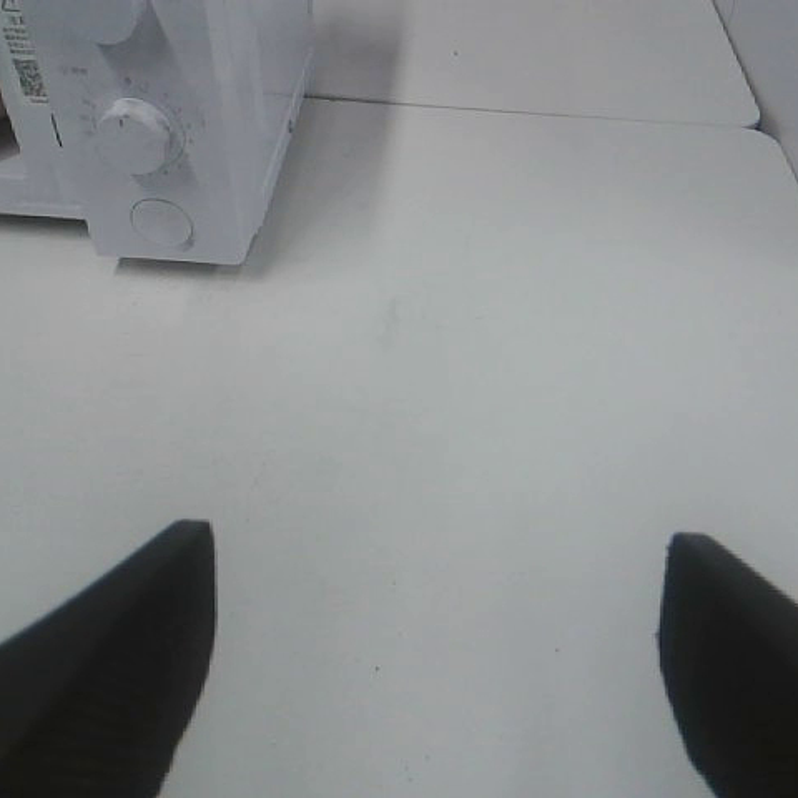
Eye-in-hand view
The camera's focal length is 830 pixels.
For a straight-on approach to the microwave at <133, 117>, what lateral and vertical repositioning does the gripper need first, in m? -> The planar move that aligns the end effector with the microwave at <133, 117> is 0.157 m to the left and 0.039 m up.
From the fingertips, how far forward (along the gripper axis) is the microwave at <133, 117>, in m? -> Along where the gripper points, the separation between its tips and the microwave at <133, 117> is 0.357 m.
